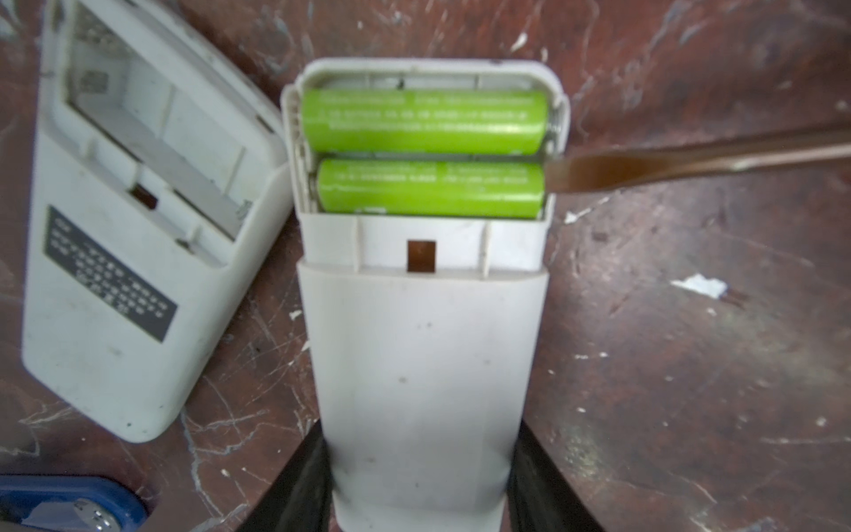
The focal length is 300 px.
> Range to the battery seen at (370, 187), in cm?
6.0
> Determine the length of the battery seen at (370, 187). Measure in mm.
46
